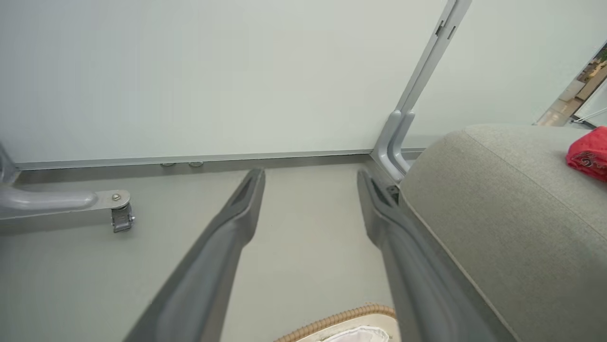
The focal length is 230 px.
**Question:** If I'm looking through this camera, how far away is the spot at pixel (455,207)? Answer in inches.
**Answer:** 19.0 in

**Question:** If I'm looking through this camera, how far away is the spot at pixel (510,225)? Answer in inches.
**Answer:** 15.6 in

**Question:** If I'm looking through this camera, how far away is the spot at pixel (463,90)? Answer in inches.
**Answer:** 30.9 in

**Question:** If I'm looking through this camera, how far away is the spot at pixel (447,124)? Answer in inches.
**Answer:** 34.9 in

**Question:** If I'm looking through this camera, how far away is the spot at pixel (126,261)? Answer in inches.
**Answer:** 18.1 in

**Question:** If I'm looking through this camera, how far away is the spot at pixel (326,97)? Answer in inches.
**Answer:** 24.8 in

